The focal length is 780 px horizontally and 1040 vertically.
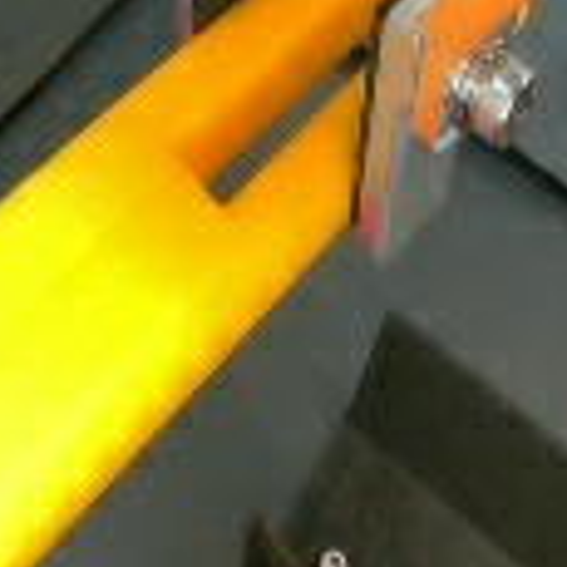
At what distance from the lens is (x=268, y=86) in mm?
153

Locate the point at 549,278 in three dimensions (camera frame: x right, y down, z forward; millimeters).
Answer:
(128, -2, 377)

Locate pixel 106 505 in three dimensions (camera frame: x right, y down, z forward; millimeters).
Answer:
(-72, 67, 310)

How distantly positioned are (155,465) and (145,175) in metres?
0.199

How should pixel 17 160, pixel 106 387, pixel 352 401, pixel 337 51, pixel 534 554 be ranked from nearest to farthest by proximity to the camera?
pixel 106 387 < pixel 337 51 < pixel 534 554 < pixel 352 401 < pixel 17 160

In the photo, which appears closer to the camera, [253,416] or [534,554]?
[534,554]

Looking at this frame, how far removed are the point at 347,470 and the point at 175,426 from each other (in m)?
0.074

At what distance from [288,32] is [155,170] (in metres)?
0.038

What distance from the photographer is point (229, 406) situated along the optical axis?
13.13 inches

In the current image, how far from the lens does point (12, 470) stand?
0.108 m

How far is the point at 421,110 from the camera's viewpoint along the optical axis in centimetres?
12.3

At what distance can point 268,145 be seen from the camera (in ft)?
1.304

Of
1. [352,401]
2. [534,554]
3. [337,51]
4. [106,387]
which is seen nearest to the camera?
[106,387]

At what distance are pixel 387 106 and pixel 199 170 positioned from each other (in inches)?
1.53

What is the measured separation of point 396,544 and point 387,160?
0.202 meters

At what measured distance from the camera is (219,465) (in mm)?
322

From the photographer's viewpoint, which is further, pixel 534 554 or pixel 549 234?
pixel 549 234

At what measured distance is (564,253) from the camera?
384mm

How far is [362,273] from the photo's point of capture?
1.212 ft

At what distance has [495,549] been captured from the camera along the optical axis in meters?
0.309

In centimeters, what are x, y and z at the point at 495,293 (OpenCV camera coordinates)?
(10.0, 0.4, 37.0)

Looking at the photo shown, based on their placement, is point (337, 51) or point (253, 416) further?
point (253, 416)

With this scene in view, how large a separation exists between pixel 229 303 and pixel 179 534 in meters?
0.196
